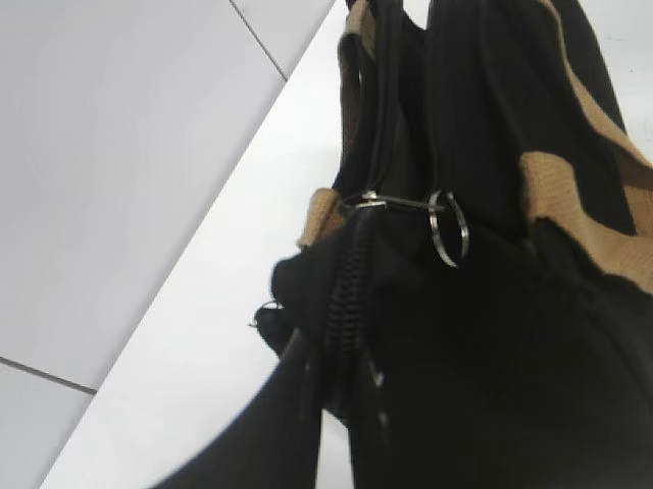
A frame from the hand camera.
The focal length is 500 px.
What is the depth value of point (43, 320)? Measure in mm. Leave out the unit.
444
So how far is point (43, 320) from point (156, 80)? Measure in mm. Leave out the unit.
232
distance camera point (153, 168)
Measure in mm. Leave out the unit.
461
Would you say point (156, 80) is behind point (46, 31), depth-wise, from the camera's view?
yes
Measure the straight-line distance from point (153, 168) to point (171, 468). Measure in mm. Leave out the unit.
254
